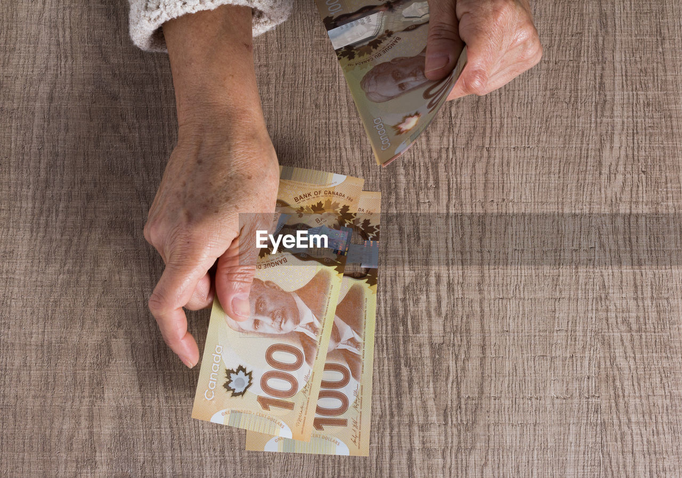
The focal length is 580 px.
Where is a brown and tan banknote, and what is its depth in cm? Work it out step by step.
Pixel: (278, 324)
Opposite edges: (243, 427), (331, 173)
Size in the image = sqrt((331 - 243)**2 + (427 - 173)**2) = 269 px
Real size ~ 15.2 cm
Depth = focal length * real size / size in the image = 580 * 15.2 / 269 = 32.8 cm
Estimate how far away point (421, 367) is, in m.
0.34
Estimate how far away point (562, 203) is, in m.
0.35
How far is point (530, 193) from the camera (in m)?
0.35
